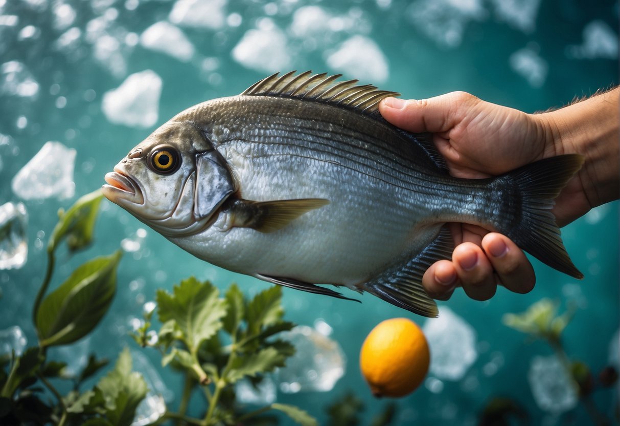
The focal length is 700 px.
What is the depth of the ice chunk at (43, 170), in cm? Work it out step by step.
Endpoints: (11, 184), (75, 184)
Physical size ≈ 6.3 cm
Size in pixels = 75 - 11 = 64 px
Depth = focal length × physical size / size in pixels = 700 × 6.3 / 64 = 68.9 cm
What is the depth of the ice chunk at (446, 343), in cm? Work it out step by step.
Endpoints: (447, 307), (447, 380)
Physical size ≈ 8.2 cm
Size in pixels = 380 - 307 = 73 px
Depth = focal length × physical size / size in pixels = 700 × 8.2 / 73 = 78.6 cm
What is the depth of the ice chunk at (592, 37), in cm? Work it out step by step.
Endpoints: (567, 49), (618, 49)
Physical size ≈ 6.1 cm
Size in pixels = 618 - 567 = 51 px
Depth = focal length × physical size / size in pixels = 700 × 6.1 / 51 = 83.7 cm
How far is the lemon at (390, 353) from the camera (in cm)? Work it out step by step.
Endpoints: (395, 317), (395, 398)
Physical size ≈ 6.5 cm
Size in pixels = 398 - 317 = 81 px
Depth = focal length × physical size / size in pixels = 700 × 6.5 / 81 = 56.2 cm
